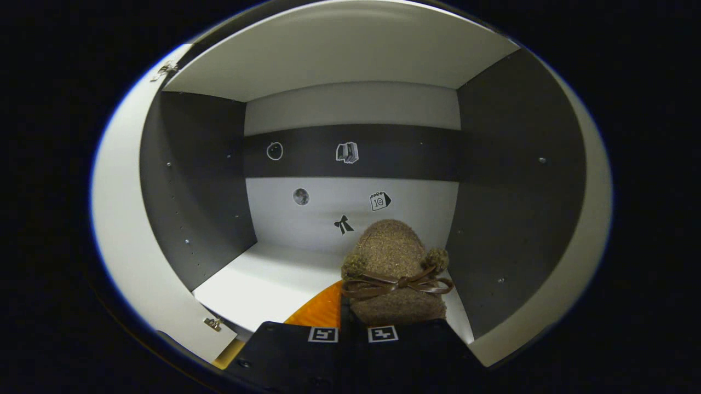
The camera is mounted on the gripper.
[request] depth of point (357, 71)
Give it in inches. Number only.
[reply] 9.1
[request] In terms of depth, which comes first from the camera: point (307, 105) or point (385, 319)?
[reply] point (385, 319)
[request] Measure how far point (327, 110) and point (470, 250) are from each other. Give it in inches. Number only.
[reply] 15.7
